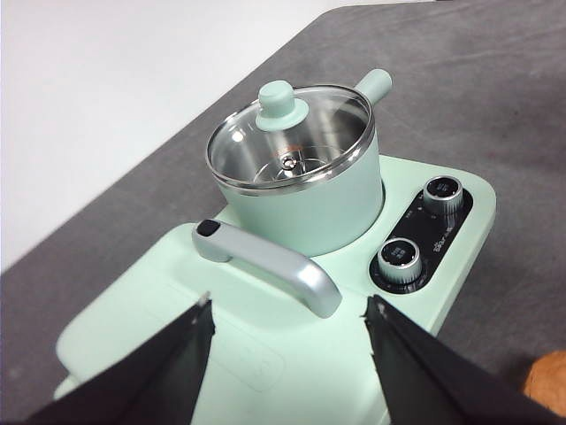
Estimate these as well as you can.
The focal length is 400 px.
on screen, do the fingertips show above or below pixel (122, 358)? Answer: above
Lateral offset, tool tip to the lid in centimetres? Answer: right by 0.5
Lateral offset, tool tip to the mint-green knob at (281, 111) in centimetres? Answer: left by 0.8
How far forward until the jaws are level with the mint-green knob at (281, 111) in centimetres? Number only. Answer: 24.9
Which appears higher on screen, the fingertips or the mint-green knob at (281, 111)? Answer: the mint-green knob at (281, 111)
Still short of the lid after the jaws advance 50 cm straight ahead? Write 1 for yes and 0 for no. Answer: 0
